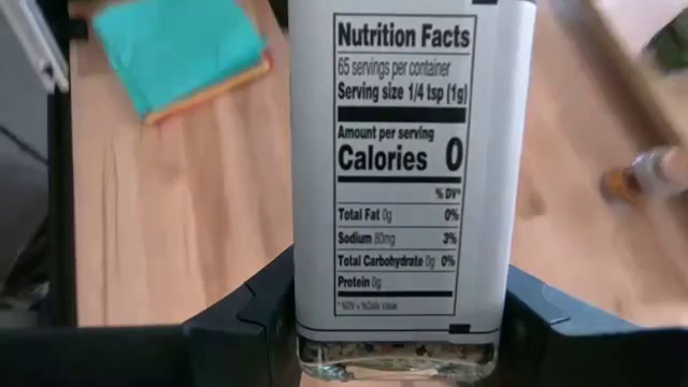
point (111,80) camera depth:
33 cm.
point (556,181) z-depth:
33 cm.
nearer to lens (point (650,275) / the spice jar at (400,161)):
The spice jar at (400,161).
